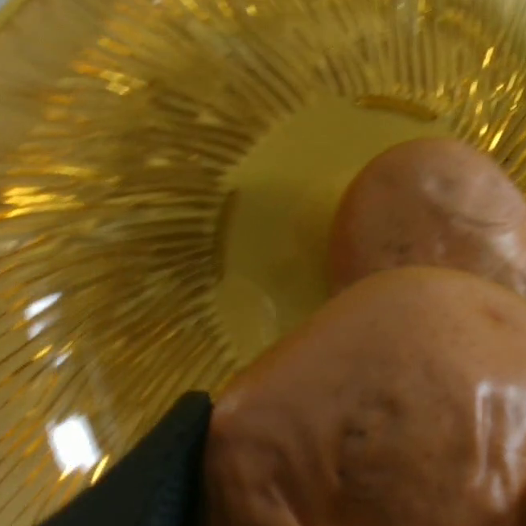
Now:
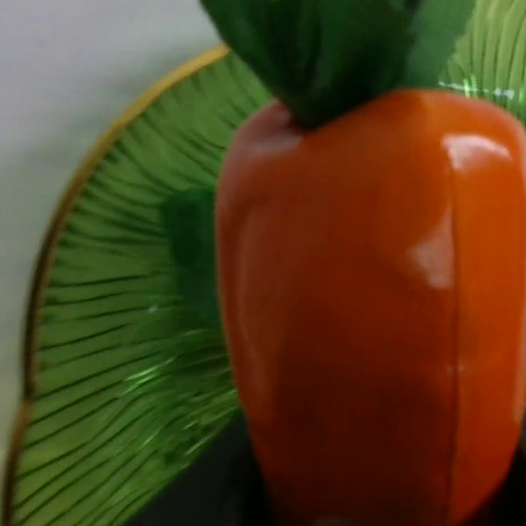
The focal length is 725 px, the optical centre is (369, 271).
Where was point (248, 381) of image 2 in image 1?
on the gripper
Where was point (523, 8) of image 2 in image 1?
out of view
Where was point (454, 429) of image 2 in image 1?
moved
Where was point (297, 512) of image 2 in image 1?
out of view
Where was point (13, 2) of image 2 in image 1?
out of view
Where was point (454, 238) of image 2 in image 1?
out of view
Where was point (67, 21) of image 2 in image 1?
out of view
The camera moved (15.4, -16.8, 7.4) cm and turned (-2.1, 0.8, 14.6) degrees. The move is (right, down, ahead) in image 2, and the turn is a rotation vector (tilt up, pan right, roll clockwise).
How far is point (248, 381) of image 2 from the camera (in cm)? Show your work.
Match in image 1: it moves with the camera, so can't triangulate
Estimated depth ≈ 8.7 cm
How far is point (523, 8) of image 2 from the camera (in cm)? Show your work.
Match in image 1: out of view, so can't triangulate
Estimated depth ≈ 24.6 cm
